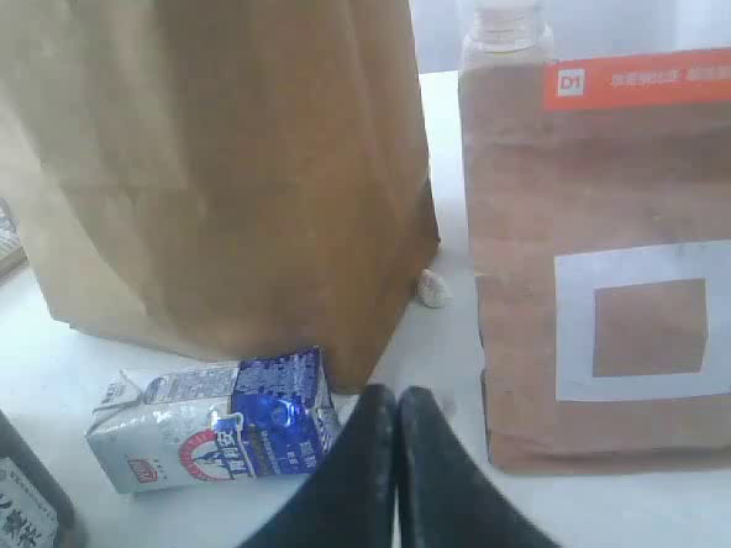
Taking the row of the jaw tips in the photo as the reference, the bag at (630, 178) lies above it.
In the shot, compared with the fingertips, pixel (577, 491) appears lower.
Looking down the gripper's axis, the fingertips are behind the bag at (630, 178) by 9.8 cm.
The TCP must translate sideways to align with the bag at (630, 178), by 8.0 cm right.
